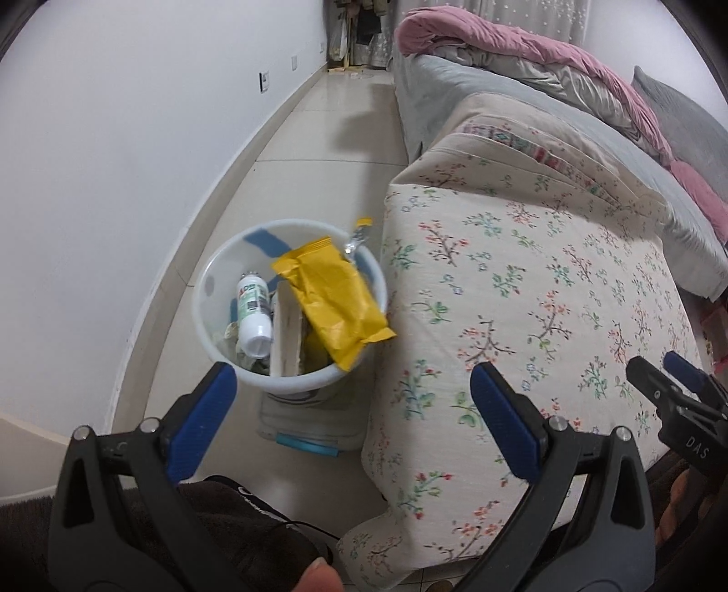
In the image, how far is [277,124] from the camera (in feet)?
3.588

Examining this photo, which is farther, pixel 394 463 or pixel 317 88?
pixel 317 88

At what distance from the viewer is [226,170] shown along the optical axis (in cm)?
74.3

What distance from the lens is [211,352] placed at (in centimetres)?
20.6

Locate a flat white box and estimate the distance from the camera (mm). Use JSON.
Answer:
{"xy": [286, 337], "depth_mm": 235}

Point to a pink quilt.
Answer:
[523,41]

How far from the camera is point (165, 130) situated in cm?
43.4

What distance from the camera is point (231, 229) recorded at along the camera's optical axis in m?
0.718

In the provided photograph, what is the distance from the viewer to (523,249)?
275mm

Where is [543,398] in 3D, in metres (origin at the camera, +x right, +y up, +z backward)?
(0.159, -0.092, -0.180)

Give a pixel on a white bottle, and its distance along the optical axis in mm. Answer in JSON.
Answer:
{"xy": [253, 313], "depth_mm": 241}

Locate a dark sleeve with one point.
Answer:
(237, 523)

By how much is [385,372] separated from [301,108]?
59.66 inches

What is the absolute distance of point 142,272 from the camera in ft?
1.479

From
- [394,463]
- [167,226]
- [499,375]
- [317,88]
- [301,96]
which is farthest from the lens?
[317,88]

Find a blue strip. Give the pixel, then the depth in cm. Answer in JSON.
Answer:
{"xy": [307, 446], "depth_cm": 32.2}

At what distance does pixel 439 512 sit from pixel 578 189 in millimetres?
454

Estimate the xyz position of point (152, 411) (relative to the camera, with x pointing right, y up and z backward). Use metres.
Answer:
(-0.417, -0.257, -0.430)

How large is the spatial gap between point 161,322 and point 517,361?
25.01 inches

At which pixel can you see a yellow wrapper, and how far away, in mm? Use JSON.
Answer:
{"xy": [336, 305], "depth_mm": 231}

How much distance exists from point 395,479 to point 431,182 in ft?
1.067

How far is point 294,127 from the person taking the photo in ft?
3.674

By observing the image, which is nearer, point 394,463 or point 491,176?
point 394,463
